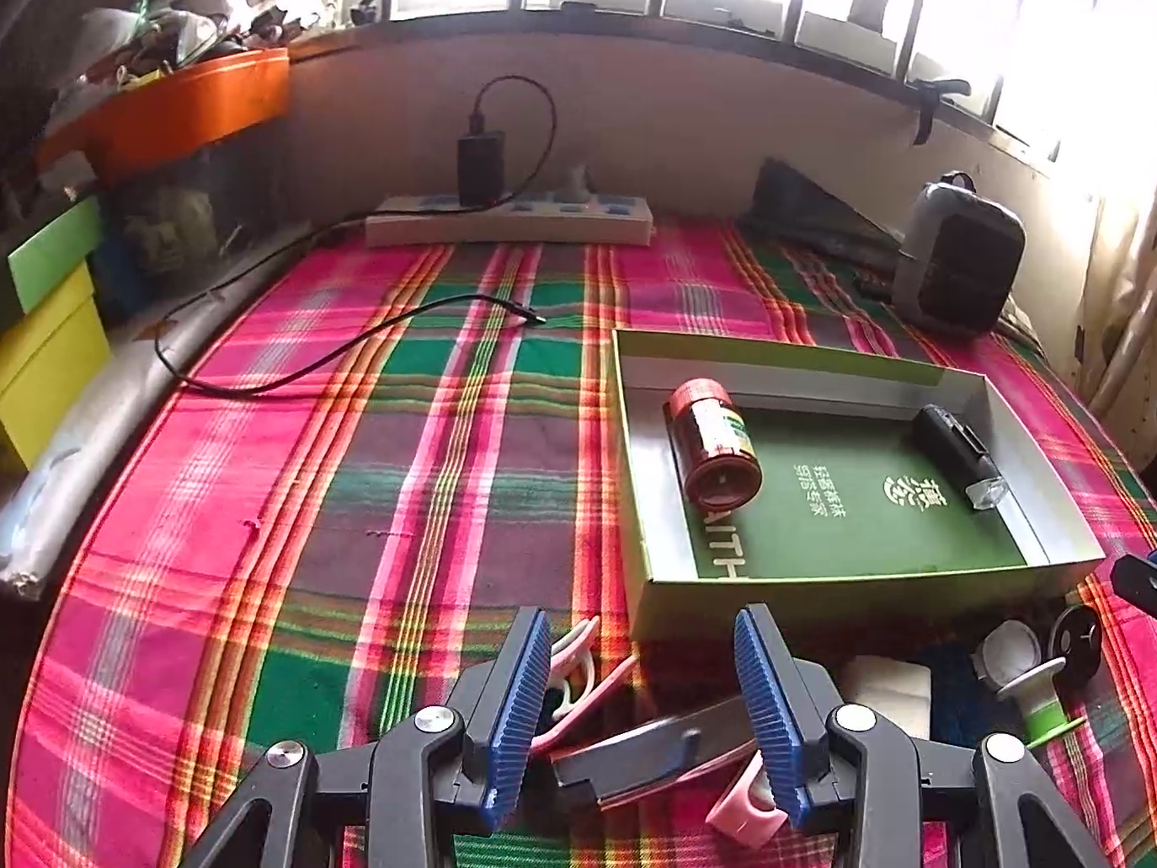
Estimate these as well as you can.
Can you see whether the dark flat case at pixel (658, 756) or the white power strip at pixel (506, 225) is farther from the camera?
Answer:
white power strip
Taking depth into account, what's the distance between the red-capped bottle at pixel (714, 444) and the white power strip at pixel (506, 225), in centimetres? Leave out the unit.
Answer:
31.7
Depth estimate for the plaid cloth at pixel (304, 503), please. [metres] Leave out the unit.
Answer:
0.193
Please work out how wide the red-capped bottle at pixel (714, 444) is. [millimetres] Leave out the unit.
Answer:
30
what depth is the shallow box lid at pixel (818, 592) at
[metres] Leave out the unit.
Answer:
0.158
